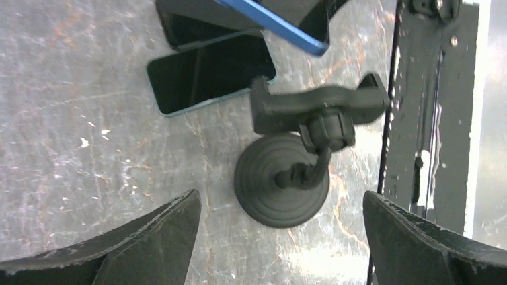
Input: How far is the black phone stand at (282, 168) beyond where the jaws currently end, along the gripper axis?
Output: Around 12.9 centimetres
